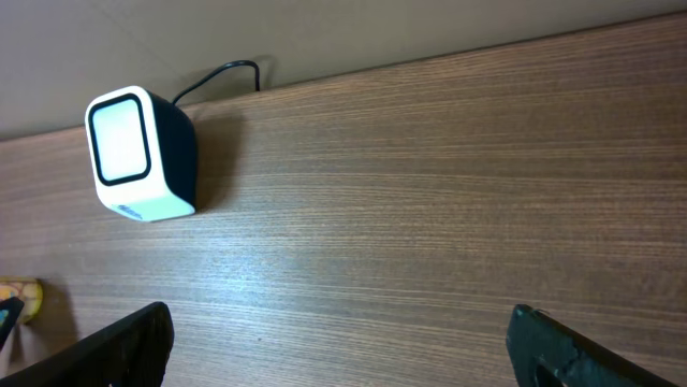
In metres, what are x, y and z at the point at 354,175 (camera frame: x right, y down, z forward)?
(0.014, -0.016, 0.328)

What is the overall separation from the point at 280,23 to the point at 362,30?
0.07 m

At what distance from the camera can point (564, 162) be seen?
10.64 inches

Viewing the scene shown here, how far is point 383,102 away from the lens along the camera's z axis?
0.34 metres

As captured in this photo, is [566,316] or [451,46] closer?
[566,316]

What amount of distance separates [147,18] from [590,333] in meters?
0.44

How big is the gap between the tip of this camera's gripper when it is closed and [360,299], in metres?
0.21

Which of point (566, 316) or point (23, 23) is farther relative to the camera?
point (23, 23)

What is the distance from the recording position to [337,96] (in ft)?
1.18

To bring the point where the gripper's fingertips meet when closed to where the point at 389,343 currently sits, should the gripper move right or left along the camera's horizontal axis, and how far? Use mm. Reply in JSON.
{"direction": "right", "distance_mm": 39}

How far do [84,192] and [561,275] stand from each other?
1.767 feet

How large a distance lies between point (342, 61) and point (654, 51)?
26.0cm

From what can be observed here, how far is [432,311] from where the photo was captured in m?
0.27

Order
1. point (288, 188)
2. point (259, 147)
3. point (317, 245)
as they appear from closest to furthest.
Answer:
point (317, 245), point (288, 188), point (259, 147)

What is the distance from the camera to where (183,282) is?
360 millimetres

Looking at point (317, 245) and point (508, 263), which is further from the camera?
point (317, 245)

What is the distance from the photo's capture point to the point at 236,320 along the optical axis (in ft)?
1.07

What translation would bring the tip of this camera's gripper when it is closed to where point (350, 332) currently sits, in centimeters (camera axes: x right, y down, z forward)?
(0.9, 8.2, 19.5)

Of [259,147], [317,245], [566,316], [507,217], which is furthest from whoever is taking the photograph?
[259,147]

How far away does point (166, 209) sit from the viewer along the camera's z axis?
0.36 metres

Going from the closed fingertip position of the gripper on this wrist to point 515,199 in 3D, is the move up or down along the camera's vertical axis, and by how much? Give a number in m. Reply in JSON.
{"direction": "up", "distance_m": 0.029}

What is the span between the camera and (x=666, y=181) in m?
0.24

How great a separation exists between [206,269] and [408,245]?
0.21 meters

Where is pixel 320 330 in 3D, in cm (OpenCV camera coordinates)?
(-1.7, 11.8, 29.8)

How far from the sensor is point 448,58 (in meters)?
0.33

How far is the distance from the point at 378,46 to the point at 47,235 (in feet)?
1.57

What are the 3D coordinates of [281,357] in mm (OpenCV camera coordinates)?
(-51, 144, 303)
